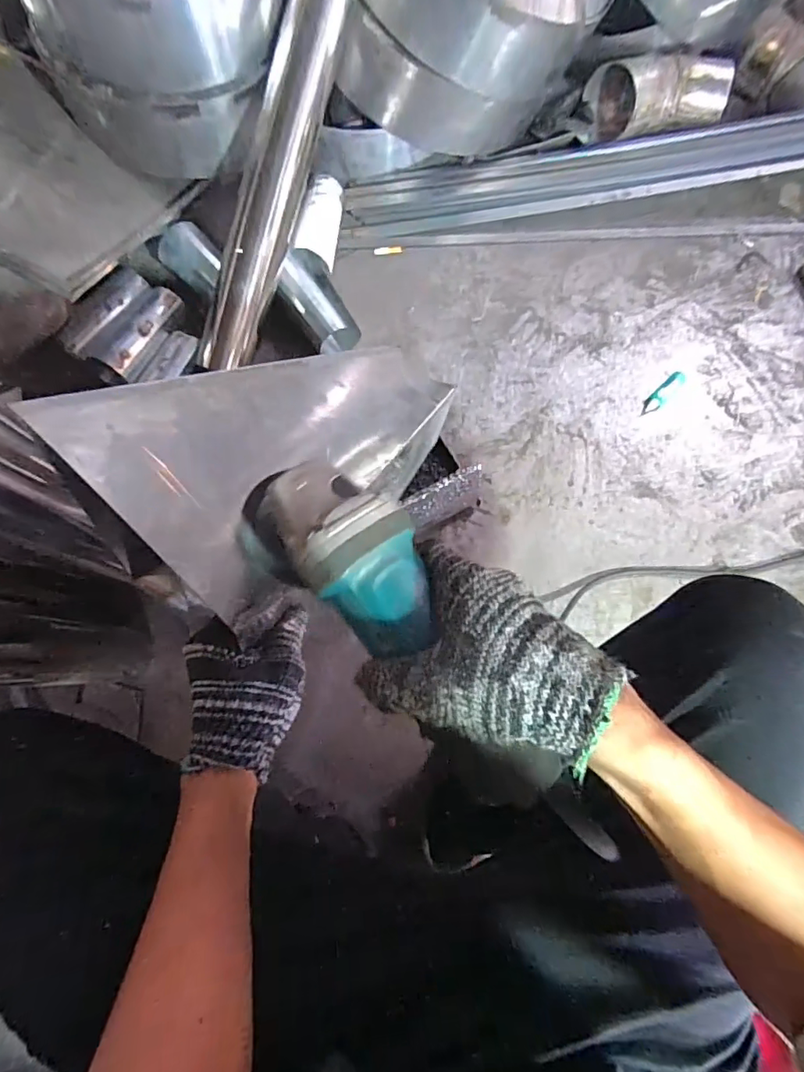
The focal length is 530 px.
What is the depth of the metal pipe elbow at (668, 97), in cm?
98.6
